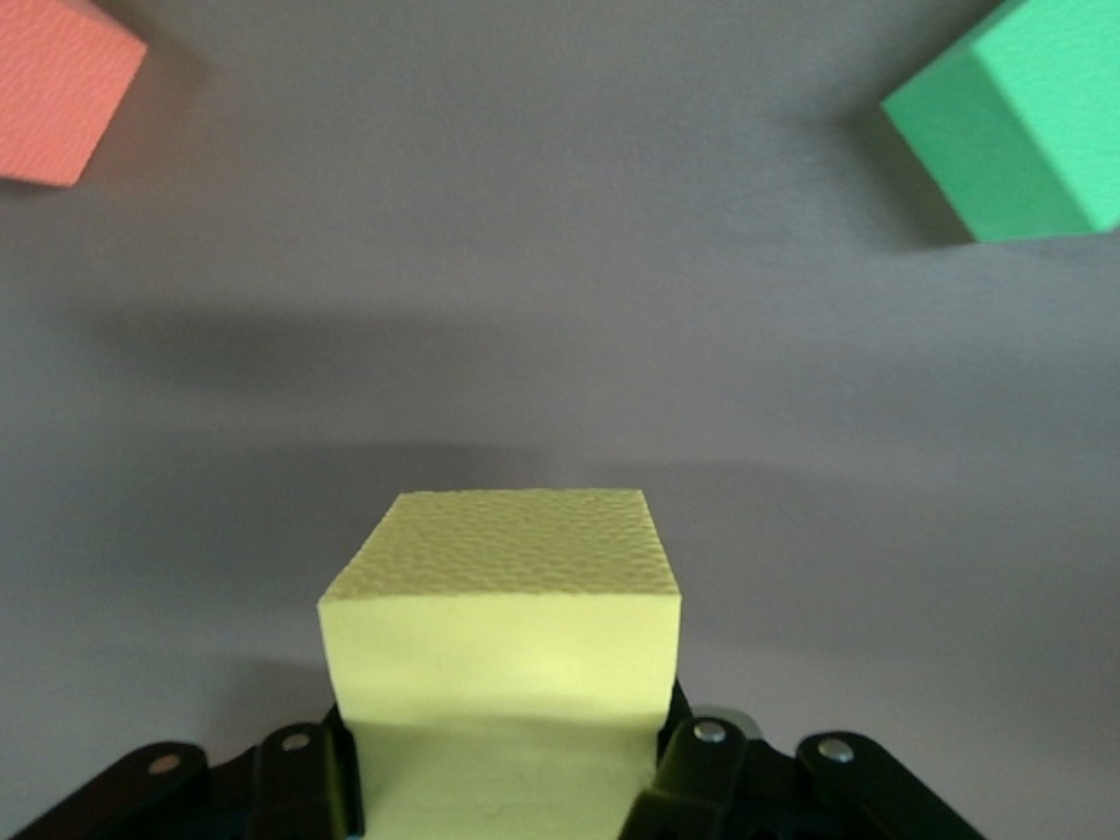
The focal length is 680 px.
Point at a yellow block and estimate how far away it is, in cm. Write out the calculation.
Position in the image: (503, 622)
Endpoints: (329, 665), (674, 665)
Apparent size = 674 − 329 = 345 px
Real size ≈ 5.9 cm
Distance = focal length × real size ÷ apparent size = 680 × 5.9 ÷ 345 = 11.6 cm
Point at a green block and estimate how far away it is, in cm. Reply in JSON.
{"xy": [1008, 118], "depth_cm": 17.4}
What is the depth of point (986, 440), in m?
0.248
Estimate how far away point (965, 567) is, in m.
0.258
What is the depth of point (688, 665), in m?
0.275
